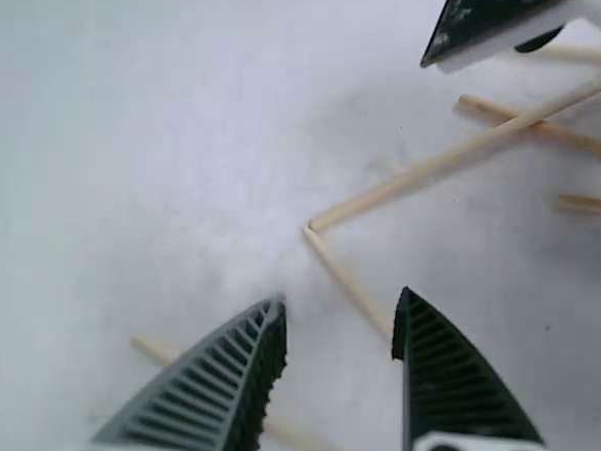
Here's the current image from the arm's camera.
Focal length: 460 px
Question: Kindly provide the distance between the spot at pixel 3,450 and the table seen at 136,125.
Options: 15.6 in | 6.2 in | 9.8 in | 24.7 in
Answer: 6.2 in

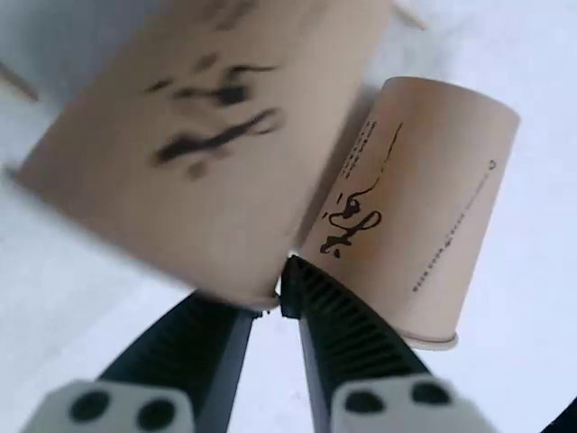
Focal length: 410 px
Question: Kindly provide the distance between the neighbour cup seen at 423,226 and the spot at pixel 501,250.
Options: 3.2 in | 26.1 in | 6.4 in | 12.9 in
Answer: 6.4 in

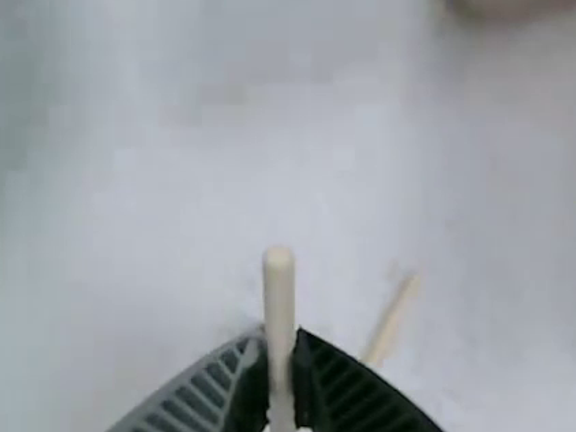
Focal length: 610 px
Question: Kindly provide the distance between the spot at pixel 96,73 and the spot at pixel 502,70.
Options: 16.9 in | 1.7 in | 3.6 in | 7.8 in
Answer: 7.8 in

